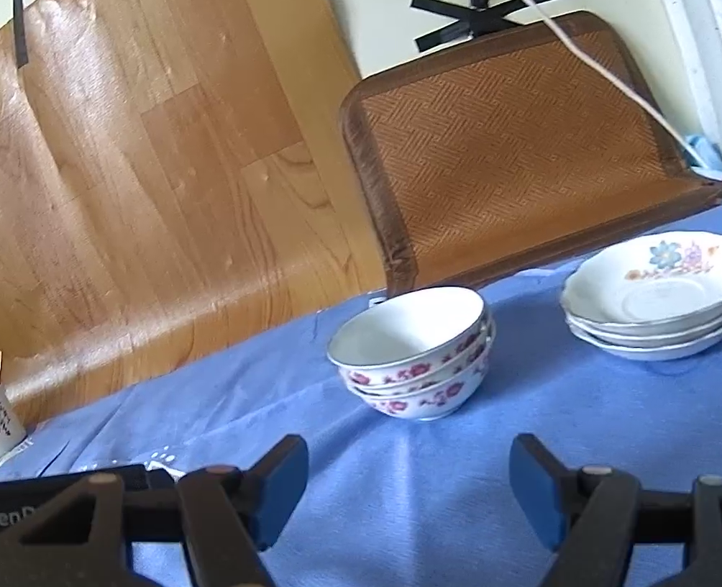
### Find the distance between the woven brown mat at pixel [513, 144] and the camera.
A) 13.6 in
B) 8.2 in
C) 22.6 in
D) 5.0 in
C) 22.6 in

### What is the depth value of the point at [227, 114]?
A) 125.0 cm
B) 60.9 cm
B) 60.9 cm

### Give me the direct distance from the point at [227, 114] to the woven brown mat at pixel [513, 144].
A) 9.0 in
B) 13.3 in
B) 13.3 in

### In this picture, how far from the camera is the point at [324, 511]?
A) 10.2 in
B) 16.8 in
A) 10.2 in

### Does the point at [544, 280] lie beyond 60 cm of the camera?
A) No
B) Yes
A) No

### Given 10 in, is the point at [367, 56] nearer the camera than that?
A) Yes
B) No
B) No

